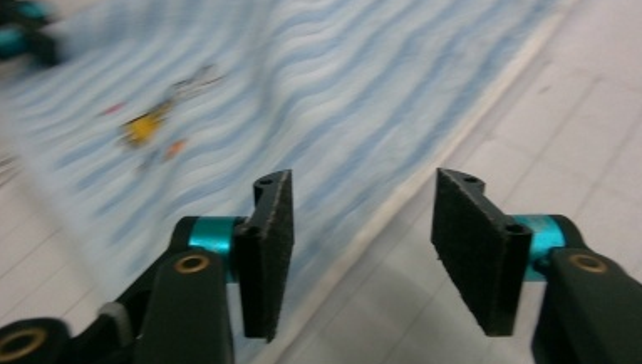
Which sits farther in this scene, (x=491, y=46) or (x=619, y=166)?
(x=491, y=46)

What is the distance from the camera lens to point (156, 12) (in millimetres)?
238

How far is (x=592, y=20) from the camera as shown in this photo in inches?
6.22

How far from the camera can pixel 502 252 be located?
67 mm

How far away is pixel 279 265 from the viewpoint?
83 millimetres

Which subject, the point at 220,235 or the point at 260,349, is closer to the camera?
the point at 220,235

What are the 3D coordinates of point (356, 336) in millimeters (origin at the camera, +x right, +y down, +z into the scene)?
(11, 46, 108)

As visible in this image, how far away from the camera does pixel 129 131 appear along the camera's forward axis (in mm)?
180

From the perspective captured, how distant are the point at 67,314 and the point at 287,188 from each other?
0.332 feet

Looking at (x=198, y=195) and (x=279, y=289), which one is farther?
(x=198, y=195)

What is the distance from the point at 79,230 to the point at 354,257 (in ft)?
0.39

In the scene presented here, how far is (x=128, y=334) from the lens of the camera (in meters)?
0.06

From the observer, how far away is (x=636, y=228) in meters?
0.11

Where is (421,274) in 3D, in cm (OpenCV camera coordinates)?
(3.2, 2.9, 11.4)

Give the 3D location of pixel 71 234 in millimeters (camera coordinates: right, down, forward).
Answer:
(-105, 22, 153)

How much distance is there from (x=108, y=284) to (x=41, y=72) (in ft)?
0.57

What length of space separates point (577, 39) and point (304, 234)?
14.2 centimetres

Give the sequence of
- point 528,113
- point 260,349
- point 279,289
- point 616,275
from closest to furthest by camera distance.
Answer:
point 616,275 < point 279,289 < point 260,349 < point 528,113

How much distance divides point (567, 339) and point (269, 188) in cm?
6.8

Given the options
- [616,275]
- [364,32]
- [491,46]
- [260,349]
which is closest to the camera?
[616,275]

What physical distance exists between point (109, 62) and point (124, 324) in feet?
0.67

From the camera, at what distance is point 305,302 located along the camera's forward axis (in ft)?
0.38

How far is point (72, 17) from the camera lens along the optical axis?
23.9cm
